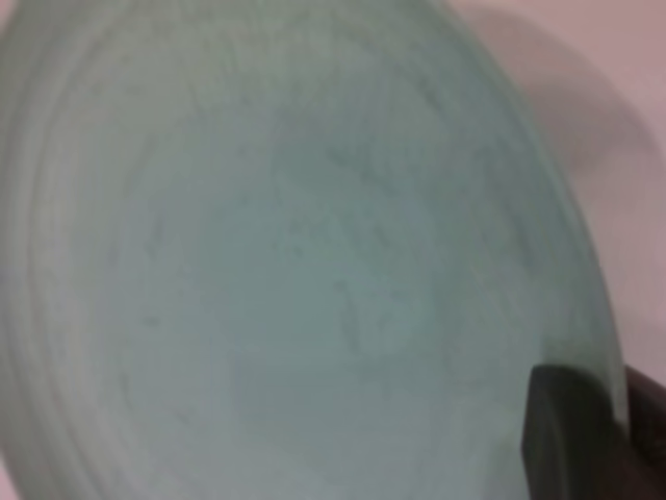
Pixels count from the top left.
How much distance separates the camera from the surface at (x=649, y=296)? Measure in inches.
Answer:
approx. 6.9 inches
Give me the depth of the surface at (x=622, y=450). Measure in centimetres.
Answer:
approx. 9.4 centimetres
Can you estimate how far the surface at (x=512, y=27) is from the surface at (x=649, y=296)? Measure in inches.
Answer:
approx. 3.4 inches
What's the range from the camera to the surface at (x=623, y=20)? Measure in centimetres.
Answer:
approx. 17.2 centimetres
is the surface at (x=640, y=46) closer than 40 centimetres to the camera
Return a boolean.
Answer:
true
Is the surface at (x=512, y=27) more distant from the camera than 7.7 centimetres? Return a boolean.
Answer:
true
